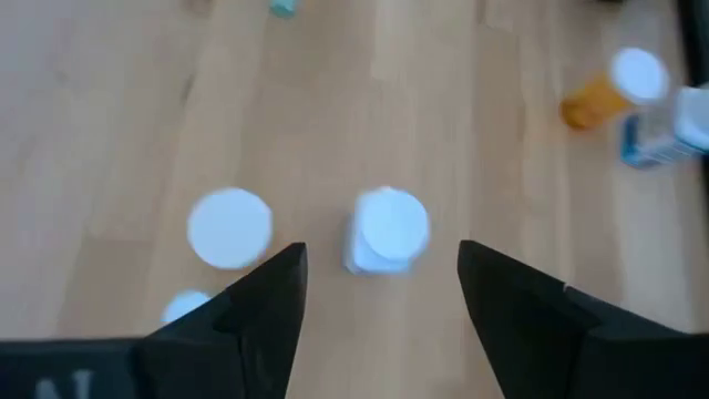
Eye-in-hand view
Prompt: After a horizontal flip of the image, would the white cap at (229, 228) sit on the right side of the white bottle at (388, 238)?
Response: yes

Prompt: After swapping the positions of the white bottle at (388, 238) and the white cap at (229, 228) in an editor, which side of the white cap at (229, 228) is the white bottle at (388, 238) on, right or left?
Response: left

